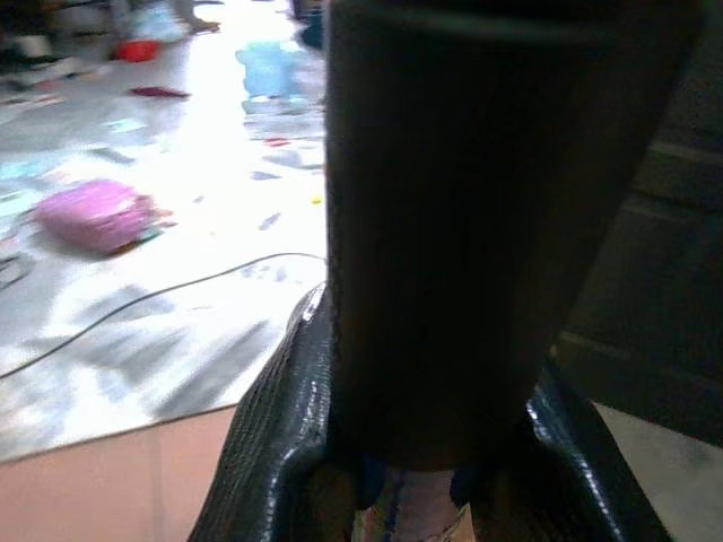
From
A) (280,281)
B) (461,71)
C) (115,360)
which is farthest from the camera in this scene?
(280,281)

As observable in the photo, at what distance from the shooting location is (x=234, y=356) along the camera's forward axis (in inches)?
43.32

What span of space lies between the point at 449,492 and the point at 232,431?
3.3cm

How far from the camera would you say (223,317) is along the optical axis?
118.9 cm

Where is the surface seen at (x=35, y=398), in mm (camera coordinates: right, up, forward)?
(-687, -282, 968)

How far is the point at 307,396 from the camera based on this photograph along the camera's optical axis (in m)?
0.061

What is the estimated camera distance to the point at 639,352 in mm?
951

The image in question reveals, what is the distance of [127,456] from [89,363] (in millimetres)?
266

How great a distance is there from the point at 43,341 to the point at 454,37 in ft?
4.236

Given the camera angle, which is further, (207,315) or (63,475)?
(207,315)

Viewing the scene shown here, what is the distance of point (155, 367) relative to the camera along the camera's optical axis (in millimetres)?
1055

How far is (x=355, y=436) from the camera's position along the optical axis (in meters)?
0.062

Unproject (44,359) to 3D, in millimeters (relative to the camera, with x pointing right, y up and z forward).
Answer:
(-717, -215, 1039)

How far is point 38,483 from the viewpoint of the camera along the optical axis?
2.783 ft

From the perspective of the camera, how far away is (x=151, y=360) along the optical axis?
106.7cm

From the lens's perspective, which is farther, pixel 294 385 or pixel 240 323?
pixel 240 323

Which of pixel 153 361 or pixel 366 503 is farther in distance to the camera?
pixel 153 361

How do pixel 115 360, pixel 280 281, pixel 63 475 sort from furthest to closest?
pixel 280 281 > pixel 115 360 > pixel 63 475

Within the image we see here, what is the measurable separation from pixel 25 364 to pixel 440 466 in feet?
4.078

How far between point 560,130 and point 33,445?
113.1 cm

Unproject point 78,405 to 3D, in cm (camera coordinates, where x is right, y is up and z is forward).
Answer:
(-59.4, -29.7, 96.3)

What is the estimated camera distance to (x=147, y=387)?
1013 mm
